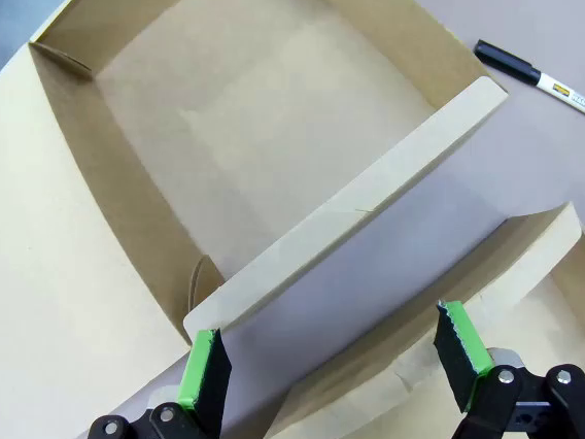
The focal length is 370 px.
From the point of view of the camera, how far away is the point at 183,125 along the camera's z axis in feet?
0.86

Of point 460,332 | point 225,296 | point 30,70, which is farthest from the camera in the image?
point 30,70

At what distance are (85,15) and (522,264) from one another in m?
0.31

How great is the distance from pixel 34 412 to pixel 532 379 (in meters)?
0.23

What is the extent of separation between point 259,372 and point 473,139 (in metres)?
0.22

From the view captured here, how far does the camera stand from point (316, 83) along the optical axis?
0.25 meters

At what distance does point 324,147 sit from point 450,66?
0.324 feet

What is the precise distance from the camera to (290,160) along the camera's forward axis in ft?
0.82

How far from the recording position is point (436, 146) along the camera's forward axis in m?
0.15

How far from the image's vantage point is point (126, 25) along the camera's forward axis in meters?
0.25

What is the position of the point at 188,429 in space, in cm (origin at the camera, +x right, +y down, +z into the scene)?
(-2.6, 5.2, 8.1)

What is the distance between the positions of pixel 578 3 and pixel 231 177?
345 millimetres

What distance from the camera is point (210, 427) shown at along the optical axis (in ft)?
0.33

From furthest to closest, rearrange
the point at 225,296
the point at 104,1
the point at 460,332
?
the point at 104,1 > the point at 225,296 > the point at 460,332

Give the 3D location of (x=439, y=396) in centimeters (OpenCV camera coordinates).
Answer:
(9.9, 12.0, 22.1)

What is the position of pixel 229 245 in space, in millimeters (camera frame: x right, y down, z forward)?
(-43, 18, 252)

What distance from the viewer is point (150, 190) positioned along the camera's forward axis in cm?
25.0

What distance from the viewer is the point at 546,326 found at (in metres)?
0.21

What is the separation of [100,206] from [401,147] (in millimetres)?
146

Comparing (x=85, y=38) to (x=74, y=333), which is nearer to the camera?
(x=74, y=333)

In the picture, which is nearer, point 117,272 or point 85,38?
point 117,272

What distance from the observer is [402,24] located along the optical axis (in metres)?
0.19

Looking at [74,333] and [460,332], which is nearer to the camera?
[460,332]
